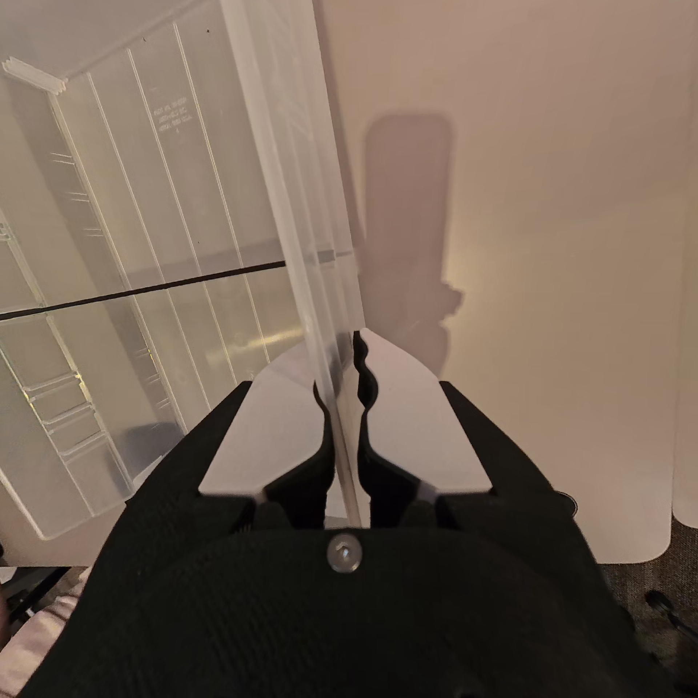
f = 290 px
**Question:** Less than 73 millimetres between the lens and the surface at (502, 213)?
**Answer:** No

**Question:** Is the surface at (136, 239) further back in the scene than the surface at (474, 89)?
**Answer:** Yes

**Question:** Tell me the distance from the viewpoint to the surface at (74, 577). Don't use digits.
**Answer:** One thousand one hundred four millimetres

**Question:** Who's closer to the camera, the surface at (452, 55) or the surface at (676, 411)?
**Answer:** The surface at (452, 55)

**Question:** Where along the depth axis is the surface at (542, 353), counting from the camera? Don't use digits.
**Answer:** One hundred ninety millimetres

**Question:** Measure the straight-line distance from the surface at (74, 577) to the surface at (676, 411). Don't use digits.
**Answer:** One thousand seven hundred fifty millimetres

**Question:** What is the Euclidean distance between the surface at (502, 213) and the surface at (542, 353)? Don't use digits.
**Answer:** Ninety-two millimetres

